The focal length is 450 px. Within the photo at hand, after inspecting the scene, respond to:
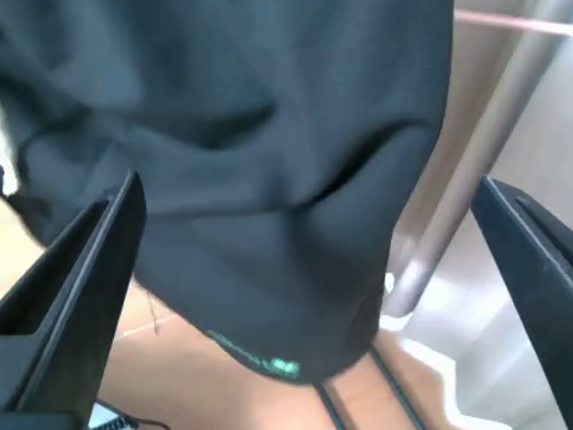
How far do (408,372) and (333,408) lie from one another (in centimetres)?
21.6

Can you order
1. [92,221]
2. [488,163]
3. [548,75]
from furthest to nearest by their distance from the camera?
[488,163] → [548,75] → [92,221]

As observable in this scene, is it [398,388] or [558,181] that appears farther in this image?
[398,388]

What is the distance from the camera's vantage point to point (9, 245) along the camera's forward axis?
1267 millimetres

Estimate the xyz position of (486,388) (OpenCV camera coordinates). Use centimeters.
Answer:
(41.5, 36.2, 93.7)

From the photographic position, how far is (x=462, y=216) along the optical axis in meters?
0.810

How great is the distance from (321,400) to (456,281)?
42.9cm

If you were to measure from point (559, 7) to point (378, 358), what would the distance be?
2.837 feet

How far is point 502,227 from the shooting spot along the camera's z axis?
12.7 centimetres

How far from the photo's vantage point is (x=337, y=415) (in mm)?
1039

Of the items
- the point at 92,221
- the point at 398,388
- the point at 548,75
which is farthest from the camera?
the point at 398,388

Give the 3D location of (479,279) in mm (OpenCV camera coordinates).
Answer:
(367, 121, 860)

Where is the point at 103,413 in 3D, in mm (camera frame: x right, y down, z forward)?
(-316, 344, 765)

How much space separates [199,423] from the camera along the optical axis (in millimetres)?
1009

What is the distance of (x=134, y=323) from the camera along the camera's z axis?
1.146m

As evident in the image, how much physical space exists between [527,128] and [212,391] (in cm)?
85.8

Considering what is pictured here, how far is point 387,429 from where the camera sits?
1.030 m

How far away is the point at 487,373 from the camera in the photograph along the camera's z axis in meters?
0.918

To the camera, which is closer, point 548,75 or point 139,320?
point 548,75

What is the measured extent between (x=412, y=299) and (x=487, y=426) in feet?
1.079

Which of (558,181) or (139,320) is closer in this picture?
(558,181)

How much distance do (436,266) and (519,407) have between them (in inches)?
13.11

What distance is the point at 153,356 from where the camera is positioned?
109.7 centimetres
